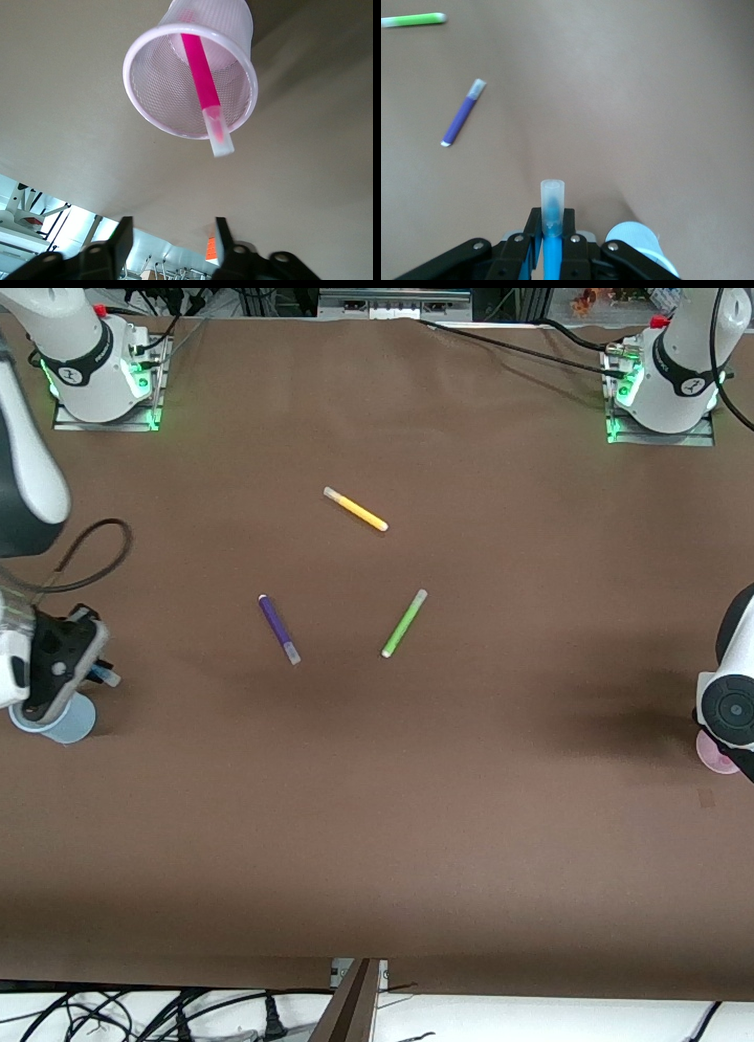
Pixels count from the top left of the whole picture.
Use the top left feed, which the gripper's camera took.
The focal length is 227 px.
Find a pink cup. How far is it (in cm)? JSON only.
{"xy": [157, 88], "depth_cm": 18.6}
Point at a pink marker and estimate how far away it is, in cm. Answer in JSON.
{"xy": [201, 70], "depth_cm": 16.1}
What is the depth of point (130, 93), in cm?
15.4
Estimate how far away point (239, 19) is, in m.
0.142
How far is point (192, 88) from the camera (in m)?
0.214
